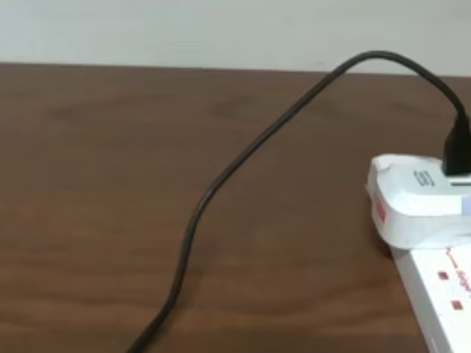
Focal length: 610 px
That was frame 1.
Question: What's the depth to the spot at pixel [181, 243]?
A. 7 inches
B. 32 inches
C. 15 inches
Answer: C

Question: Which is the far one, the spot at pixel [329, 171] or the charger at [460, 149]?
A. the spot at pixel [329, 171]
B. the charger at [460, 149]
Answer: A

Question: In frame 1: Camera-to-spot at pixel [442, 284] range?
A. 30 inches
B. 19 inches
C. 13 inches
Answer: C

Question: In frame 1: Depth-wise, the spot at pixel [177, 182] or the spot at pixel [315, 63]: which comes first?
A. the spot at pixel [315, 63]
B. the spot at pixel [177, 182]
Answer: B

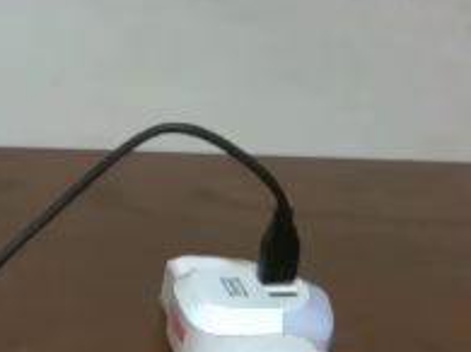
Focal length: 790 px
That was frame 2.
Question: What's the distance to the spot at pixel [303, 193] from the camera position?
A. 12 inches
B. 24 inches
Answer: B

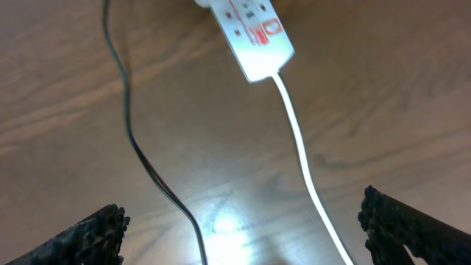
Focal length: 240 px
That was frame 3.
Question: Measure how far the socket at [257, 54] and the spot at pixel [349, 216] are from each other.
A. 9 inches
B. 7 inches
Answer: A

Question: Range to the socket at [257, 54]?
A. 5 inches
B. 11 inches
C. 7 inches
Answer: B

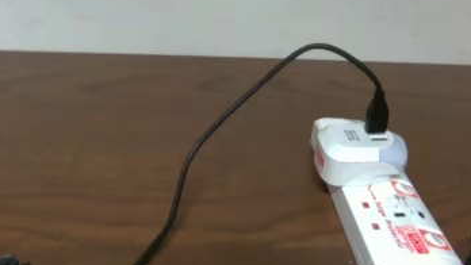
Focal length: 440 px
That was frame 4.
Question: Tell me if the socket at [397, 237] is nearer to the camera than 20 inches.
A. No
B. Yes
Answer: B

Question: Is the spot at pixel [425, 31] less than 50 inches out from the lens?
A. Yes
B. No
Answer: A

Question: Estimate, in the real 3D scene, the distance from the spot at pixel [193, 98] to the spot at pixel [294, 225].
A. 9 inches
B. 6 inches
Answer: A

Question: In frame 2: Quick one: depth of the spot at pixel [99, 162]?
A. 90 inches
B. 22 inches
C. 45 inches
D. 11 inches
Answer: B

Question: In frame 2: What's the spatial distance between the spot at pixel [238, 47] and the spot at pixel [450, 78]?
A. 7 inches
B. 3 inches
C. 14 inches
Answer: A

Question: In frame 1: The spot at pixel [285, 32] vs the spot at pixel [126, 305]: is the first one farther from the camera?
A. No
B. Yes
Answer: B

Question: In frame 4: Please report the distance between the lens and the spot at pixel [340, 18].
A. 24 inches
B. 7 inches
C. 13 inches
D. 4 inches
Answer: A

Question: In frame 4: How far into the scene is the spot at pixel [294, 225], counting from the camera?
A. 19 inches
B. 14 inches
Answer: B

